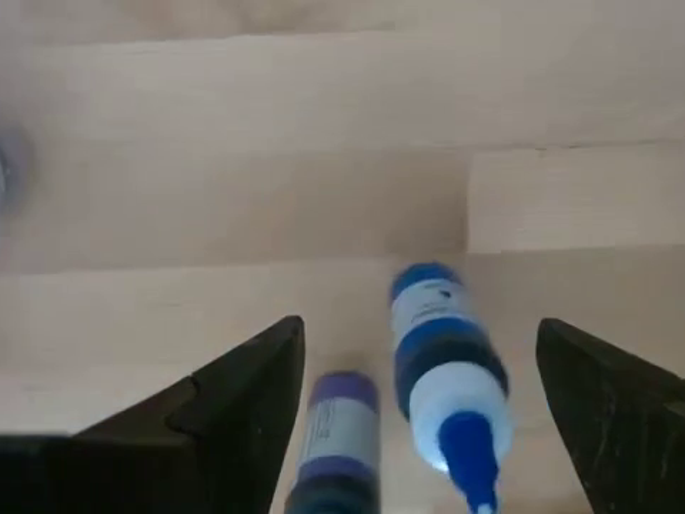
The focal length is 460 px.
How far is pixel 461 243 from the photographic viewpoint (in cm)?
19.8

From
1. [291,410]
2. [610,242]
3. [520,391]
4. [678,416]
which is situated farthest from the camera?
[520,391]

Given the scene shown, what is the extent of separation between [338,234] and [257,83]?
0.227 feet

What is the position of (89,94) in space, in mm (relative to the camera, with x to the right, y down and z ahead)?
(-102, -66, 197)

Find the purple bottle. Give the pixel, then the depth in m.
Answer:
(337, 439), 0.176 m

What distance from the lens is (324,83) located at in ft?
0.609

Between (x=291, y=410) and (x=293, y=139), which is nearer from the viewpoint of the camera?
(x=291, y=410)

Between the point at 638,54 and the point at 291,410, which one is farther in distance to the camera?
the point at 638,54

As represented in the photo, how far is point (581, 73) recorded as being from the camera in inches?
6.81

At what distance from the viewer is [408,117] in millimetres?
186

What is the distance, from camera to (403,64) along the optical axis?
7.09 inches

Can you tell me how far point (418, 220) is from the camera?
19.7 cm

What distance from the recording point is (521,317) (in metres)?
0.205

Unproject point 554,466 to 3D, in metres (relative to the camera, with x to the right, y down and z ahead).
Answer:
(0.108, 0.107, 0.225)

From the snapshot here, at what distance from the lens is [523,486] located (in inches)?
9.07

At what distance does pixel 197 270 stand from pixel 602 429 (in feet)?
0.582

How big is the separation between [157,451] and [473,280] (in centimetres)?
17.1

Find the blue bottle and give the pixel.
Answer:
(438, 361)

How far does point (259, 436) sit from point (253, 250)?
0.138 metres
